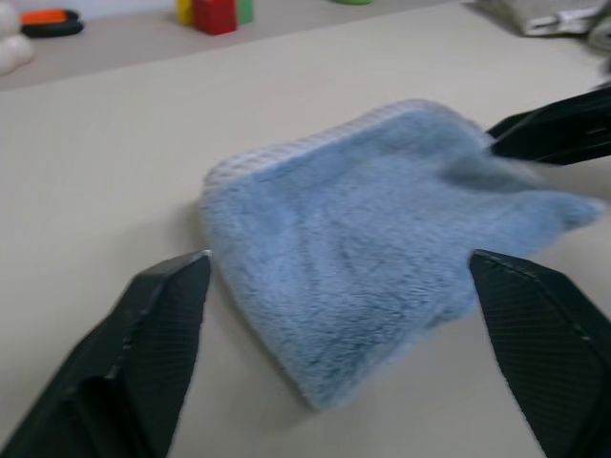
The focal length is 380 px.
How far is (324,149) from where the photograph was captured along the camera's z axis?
202 millimetres

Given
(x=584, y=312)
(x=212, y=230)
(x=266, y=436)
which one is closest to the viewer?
(x=584, y=312)

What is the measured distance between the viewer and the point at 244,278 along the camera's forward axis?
0.507 ft

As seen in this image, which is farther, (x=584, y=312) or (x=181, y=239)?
(x=181, y=239)

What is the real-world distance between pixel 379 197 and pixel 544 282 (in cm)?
12.8

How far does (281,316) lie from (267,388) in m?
0.03

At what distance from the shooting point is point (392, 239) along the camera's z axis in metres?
0.17

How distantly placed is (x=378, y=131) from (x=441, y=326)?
11.7 cm

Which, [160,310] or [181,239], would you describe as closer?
[160,310]

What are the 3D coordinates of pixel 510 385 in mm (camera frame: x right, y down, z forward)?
(46, 34, 83)

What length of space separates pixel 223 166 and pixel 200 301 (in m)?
0.10

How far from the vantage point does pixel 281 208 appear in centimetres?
18.5

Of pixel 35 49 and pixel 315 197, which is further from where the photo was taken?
pixel 35 49

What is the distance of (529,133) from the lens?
176mm

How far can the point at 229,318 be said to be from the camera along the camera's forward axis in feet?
0.51

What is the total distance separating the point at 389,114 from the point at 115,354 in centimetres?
20.0

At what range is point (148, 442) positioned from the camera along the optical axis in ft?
0.21

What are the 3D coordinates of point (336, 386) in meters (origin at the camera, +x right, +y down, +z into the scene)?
(0.011, 0.054, 0.130)

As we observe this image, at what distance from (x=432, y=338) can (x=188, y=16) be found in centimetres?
48.6

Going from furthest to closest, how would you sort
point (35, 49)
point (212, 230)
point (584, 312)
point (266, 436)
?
point (35, 49)
point (212, 230)
point (266, 436)
point (584, 312)

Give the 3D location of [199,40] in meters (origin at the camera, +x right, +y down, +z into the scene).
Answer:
(-0.124, -0.225, 0.441)

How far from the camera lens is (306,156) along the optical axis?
19.6cm

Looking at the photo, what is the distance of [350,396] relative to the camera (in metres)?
0.13
